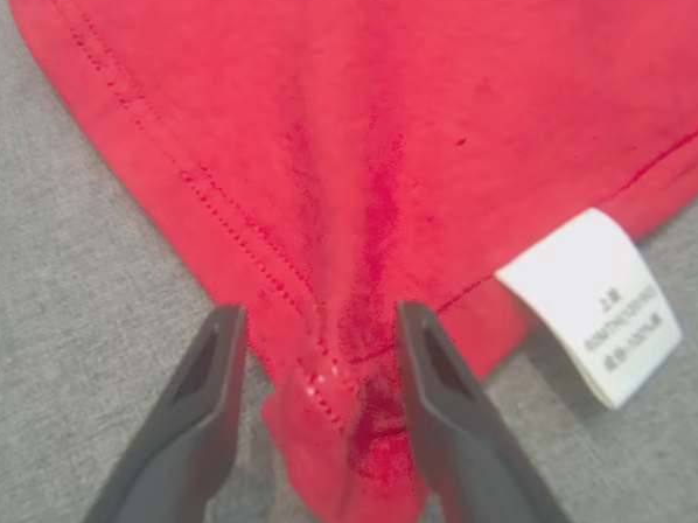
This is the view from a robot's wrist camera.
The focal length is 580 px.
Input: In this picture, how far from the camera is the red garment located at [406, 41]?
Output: 14.5 centimetres
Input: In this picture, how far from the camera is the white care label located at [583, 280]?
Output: 10.6 centimetres
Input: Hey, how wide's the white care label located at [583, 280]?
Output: 3.0 centimetres
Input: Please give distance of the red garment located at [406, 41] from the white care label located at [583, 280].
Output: 7.4 centimetres
